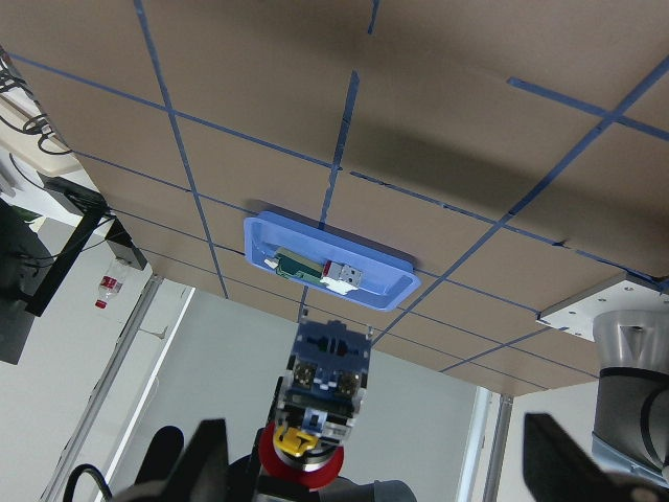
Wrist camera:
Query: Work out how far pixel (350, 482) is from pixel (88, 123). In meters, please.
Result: About 0.66 m apart.
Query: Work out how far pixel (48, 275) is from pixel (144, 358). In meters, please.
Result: About 1.34 m apart.
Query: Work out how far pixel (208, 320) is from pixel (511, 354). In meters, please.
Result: About 1.73 m apart.
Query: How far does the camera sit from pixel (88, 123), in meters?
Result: It's roughly 0.77 m from the lens.
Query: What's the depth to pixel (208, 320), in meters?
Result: The depth is 2.51 m.
